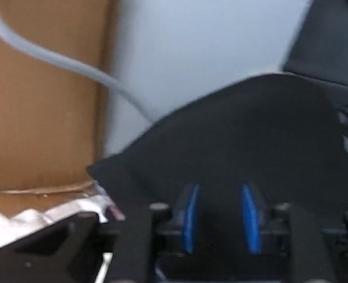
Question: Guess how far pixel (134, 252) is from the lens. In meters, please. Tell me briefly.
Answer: Pixel (134, 252) sits 0.080 m from the camera.

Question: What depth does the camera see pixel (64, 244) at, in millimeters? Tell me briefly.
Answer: The z-distance from the camera to pixel (64, 244) is 82 mm.

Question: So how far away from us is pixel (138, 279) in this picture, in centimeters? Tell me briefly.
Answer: In camera coordinates, pixel (138, 279) has a depth of 6.9 cm.

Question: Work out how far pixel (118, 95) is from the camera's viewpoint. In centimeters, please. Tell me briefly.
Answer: The depth of pixel (118, 95) is 27.2 cm.

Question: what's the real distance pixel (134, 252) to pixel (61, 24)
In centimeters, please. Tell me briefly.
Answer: The Euclidean distance from pixel (134, 252) to pixel (61, 24) measures 18.2 cm.

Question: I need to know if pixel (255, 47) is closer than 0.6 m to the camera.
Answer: Yes

